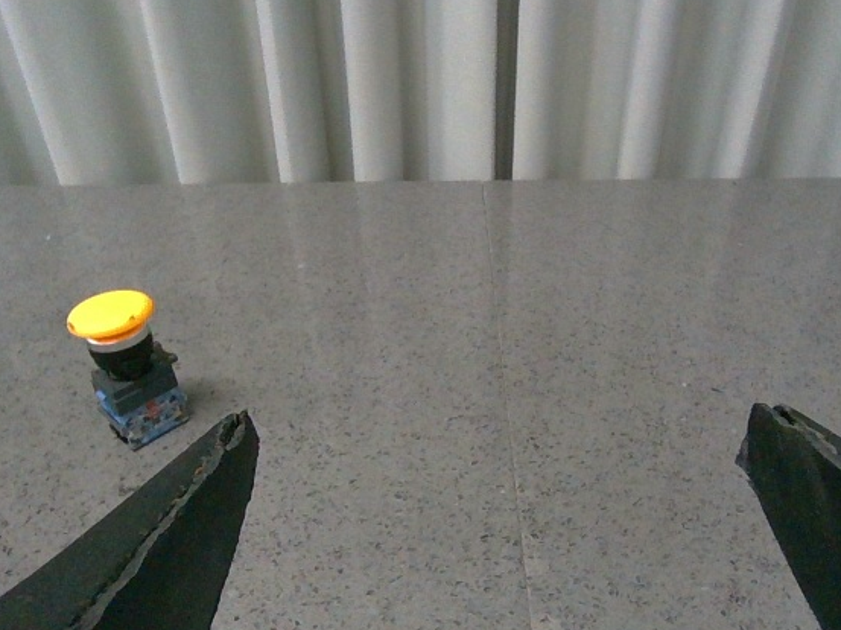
how much further does the gripper need to advance to be level with the yellow button
Answer in inches. Just the number. 6.6
gripper has to go left to reach the yellow button? Yes
